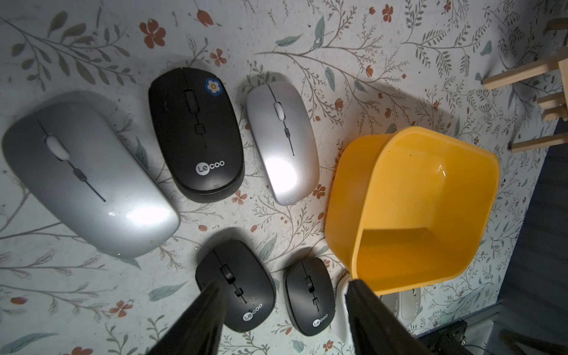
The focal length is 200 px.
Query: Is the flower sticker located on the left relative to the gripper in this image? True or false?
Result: True
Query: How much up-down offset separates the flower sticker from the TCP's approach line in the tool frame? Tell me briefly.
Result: Go 7.7 centimetres up.
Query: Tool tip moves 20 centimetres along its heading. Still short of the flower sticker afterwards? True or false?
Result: False
